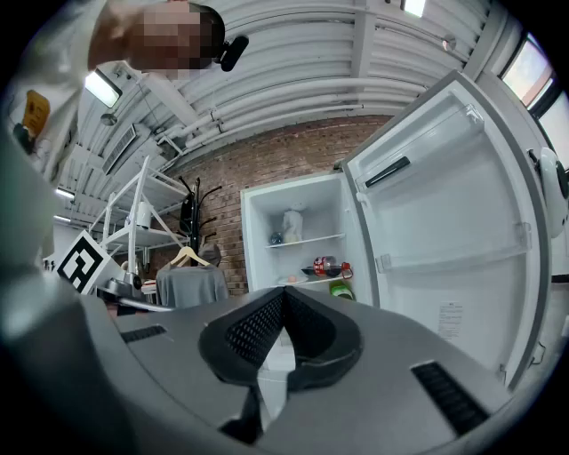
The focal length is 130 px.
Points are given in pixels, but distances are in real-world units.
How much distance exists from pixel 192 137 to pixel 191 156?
1.126ft

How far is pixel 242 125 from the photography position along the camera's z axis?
3.960 ft

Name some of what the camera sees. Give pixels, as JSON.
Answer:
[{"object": "ceiling", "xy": [292, 80]}]

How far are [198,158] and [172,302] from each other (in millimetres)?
1713

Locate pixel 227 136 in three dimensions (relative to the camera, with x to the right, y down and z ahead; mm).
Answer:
(-676, -1047, 1336)

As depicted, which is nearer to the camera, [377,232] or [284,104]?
[377,232]

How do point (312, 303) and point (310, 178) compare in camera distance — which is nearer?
point (312, 303)

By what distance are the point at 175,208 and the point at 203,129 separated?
3.163 feet

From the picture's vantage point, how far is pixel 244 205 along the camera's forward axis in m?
0.579

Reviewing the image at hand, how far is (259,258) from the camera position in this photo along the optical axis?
1.890ft

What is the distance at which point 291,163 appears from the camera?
1225 mm

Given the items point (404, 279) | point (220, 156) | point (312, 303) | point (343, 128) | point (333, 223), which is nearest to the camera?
point (312, 303)

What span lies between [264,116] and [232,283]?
1.657 m

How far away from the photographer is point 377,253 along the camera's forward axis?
0.344 meters

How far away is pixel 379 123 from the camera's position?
3.807ft

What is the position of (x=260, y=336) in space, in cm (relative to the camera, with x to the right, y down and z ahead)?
(-1.5, 6.9, 6.9)

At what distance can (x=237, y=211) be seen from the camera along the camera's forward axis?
1.237m

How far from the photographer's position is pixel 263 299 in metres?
0.086
